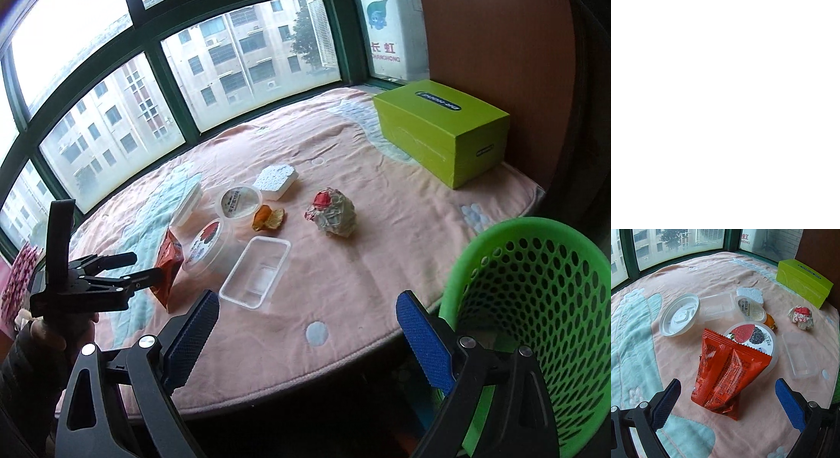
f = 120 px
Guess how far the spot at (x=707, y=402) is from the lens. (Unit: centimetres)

12.6

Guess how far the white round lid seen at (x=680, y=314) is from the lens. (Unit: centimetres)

21.8

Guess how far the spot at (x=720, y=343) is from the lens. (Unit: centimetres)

14.0

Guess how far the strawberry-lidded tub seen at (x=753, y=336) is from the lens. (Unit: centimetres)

17.8

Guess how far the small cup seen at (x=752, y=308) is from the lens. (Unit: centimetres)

22.0

